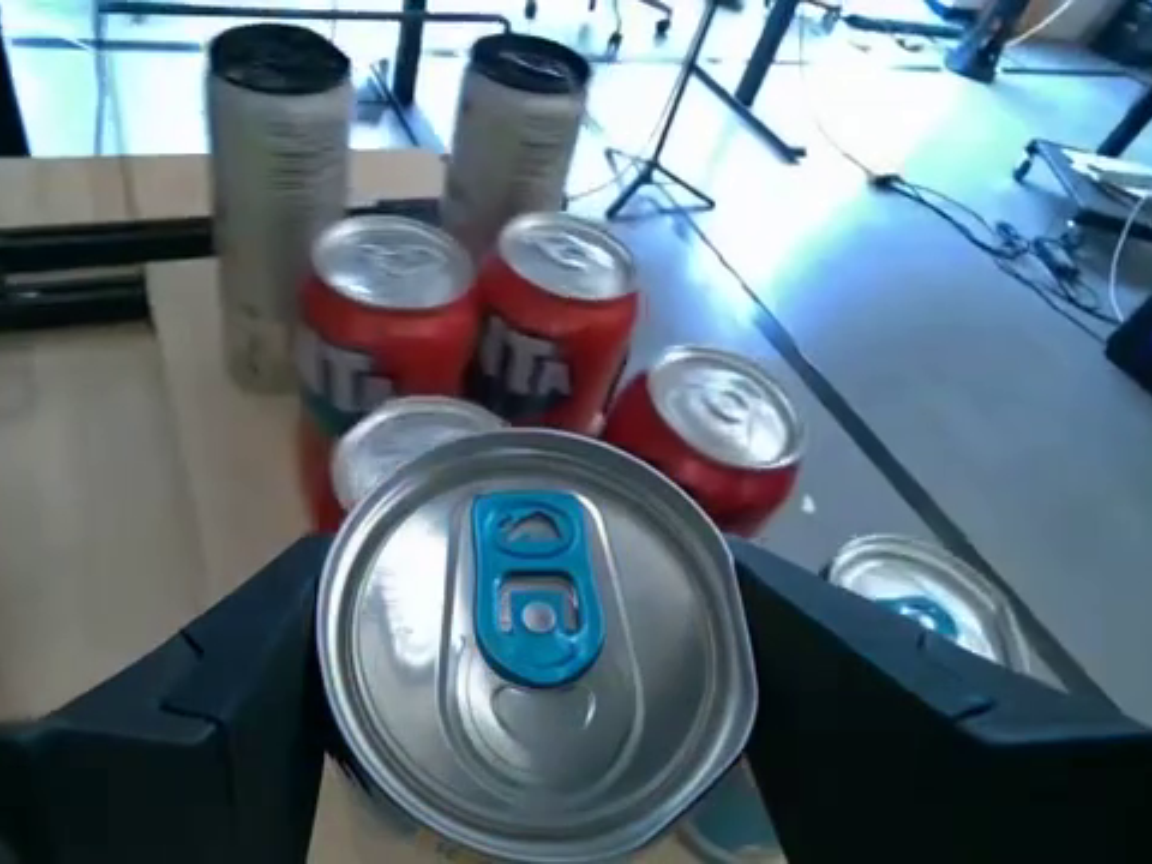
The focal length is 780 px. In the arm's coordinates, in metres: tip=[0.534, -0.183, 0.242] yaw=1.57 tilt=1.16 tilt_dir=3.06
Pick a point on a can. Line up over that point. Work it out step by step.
Can: pixel (536, 649)
Where the gripper would land: (543, 566)
Error right in the picture ~ -0.006 m
Error up in the picture ~ -0.020 m
Picture right, in the arm's axes = (cos(yaw), sin(yaw)) = (cos(1.57), sin(1.57)) = (0.001, 1.000)
Picture up, in the arm's axes = (-sin(yaw), cos(yaw)) = (-1.000, 0.001)
Move = error right * picture right + error up * picture up = -0.006 * (0.001, 1.000) + (-0.020) * (-1.000, 0.001) = (0.020, -0.006) m
Target = tip + move = (0.534, -0.183) + (0.020, -0.006) = (0.554, -0.189) m
Distance to move = sqrt(0.020**2 + (-0.006)**2) = 0.021 m
Lined up to begin with (within 0.02 m)? 0.021 >= 0.02, so no
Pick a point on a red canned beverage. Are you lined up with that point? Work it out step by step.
Red canned beverage: pixel (558, 274)
Where the gripper would land: (543, 566)
Error right in the picture ~ 0.034 m
Error up in the picture ~ 0.181 m
Picture right, in the arm's axes = (cos(yaw), sin(yaw)) = (cos(1.57), sin(1.57)) = (0.001, 1.000)
Picture up, in the arm's axes = (-sin(yaw), cos(yaw)) = (-1.000, 0.001)
Move = error right * picture right + error up * picture up = 0.034 * (0.001, 1.000) + 0.181 * (-1.000, 0.001) = (-0.181, 0.034) m
Target = tip + move = (0.534, -0.183) + (-0.181, 0.034) = (0.353, -0.149) m
Distance to move = sqrt((-0.181)**2 + 0.034**2) = 0.184 m
Lined up (within 0.02 m)? 0.184 >= 0.02, so no
